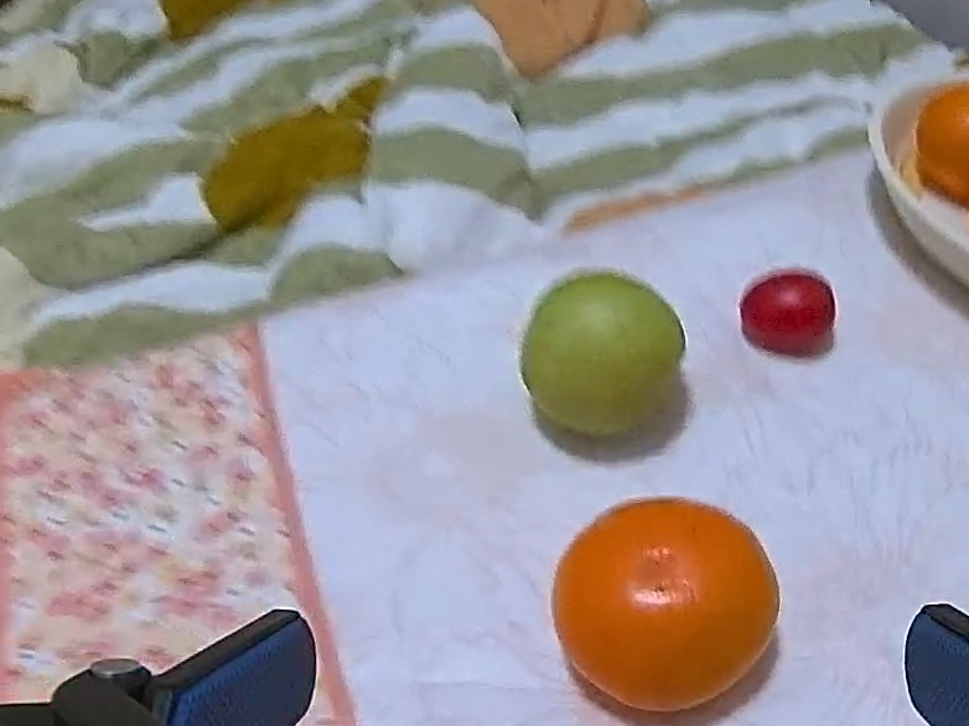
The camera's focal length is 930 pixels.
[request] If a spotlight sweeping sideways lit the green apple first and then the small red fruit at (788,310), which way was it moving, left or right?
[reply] right
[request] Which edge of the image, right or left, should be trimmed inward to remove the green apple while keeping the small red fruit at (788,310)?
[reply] left
